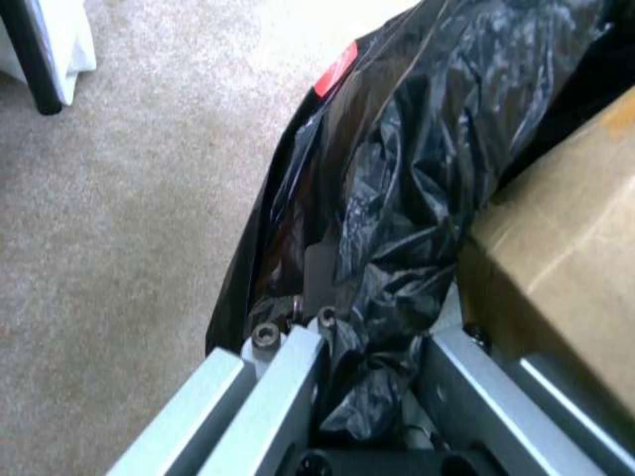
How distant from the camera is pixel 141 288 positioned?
37.7 cm

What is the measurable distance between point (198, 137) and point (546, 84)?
1.577ft

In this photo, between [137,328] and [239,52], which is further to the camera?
[239,52]

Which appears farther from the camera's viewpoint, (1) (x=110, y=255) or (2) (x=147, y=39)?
(2) (x=147, y=39)

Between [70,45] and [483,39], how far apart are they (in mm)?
487

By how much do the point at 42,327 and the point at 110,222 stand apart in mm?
109

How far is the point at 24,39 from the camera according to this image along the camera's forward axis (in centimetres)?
36.1

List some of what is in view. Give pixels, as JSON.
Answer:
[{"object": "black bag", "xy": [409, 165]}]

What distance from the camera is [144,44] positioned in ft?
1.71

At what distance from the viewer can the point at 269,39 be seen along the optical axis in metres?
0.63

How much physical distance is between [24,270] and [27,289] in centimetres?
1.8

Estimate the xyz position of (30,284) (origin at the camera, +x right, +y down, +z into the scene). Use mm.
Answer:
(-306, 38, 343)

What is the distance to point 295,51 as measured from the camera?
2.124 ft

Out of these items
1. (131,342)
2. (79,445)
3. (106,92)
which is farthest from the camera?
(106,92)

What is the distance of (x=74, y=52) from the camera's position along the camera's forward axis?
41.9 cm

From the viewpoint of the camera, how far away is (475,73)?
0.07 metres

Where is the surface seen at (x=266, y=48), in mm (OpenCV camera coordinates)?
(-96, -272, 620)

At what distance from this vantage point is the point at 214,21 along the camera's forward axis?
602 mm
